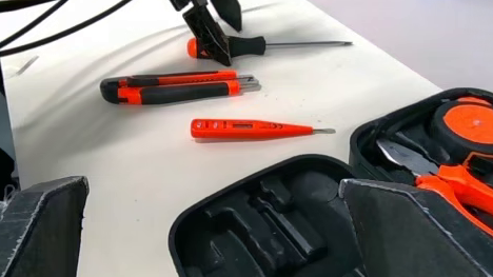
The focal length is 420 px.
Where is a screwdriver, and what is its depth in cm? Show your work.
Position in the image: (203, 127)
Opposite edges: (191, 129), (334, 129)
Apparent span = 334 - 191 = 143 px
Physical span ≈ 12.0 cm
Distance = focal length × physical span / apparent span = 420 × 12.0 / 143 = 35.2 cm
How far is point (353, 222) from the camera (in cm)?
10.0
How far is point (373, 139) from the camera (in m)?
0.30
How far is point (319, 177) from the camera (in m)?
0.29
